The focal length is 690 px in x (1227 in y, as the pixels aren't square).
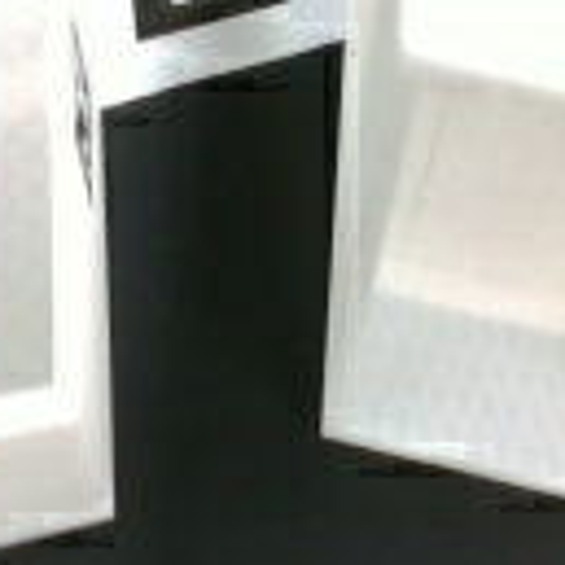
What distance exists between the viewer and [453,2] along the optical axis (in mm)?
101

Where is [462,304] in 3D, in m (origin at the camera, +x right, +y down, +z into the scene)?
(0.051, 0.003, 0.194)

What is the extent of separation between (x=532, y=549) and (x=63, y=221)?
0.12 meters

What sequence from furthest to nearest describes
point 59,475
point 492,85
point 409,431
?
1. point 409,431
2. point 59,475
3. point 492,85

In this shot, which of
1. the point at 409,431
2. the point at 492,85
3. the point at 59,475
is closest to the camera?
the point at 492,85

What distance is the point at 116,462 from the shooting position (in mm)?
179

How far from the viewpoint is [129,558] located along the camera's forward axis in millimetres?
173

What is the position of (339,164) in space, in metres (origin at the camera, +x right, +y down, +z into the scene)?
(0.017, -0.020, 0.204)

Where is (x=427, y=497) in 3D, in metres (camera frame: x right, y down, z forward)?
(0.038, 0.032, 0.181)

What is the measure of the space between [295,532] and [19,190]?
9.2 cm

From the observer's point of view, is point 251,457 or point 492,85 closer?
point 492,85

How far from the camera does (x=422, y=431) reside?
185 mm

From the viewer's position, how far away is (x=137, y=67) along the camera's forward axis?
209 millimetres

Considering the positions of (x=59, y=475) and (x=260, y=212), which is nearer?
(x=59, y=475)

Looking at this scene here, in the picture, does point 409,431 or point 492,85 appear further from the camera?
point 409,431

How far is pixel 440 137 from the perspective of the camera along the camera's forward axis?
151 mm

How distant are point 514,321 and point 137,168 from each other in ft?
0.36

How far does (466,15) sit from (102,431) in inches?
4.14

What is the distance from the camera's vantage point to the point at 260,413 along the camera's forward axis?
0.18m

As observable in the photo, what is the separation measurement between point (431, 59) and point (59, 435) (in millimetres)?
85

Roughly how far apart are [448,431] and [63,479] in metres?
0.10

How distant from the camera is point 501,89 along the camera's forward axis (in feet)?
0.33

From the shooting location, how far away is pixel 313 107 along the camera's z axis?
0.21 m
